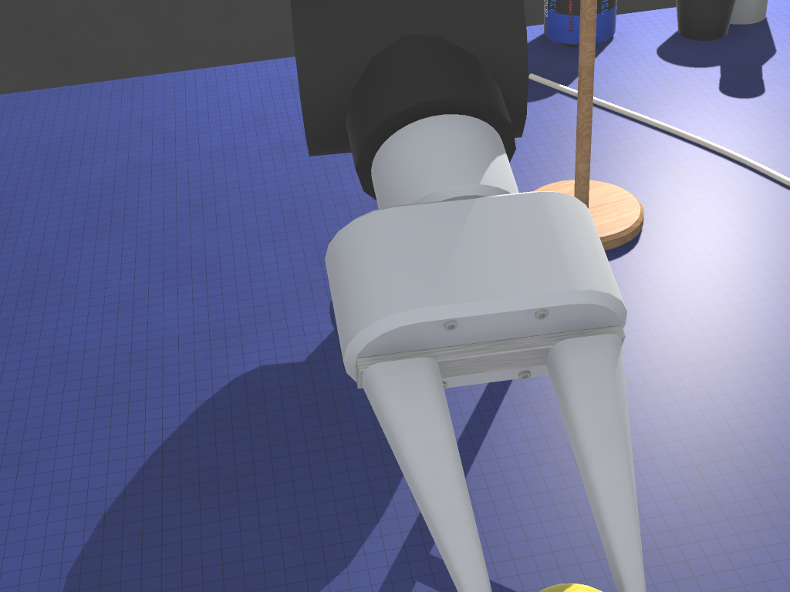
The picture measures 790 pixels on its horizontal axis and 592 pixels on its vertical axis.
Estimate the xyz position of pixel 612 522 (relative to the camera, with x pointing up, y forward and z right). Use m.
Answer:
(-0.076, 0.359, 0.073)

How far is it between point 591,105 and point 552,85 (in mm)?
294

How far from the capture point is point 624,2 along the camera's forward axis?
1639mm

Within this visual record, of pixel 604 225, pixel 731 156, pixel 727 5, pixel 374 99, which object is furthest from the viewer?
pixel 727 5

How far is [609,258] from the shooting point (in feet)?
2.779

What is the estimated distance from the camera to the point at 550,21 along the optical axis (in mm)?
1203

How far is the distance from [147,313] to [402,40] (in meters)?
0.436

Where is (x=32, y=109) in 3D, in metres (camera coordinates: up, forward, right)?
(0.202, 1.162, -0.394)

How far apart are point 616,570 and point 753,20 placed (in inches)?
40.17

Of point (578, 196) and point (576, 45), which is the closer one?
point (578, 196)

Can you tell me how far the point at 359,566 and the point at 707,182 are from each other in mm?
509

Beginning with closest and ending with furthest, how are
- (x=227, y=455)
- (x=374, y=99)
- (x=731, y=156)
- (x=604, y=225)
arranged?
1. (x=374, y=99)
2. (x=227, y=455)
3. (x=604, y=225)
4. (x=731, y=156)

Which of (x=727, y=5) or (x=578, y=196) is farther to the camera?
(x=727, y=5)

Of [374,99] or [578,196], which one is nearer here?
[374,99]

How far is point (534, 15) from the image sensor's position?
162.5cm

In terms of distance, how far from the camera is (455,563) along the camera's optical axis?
1.145ft

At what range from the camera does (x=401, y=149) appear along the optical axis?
0.435 m

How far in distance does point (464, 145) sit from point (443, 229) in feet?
0.146

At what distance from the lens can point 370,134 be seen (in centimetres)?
44.3

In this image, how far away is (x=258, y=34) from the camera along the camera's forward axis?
1.566m

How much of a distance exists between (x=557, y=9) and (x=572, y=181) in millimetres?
342

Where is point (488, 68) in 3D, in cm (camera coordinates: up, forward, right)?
(9.9, 46.3, 4.1)

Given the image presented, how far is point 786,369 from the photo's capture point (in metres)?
0.722
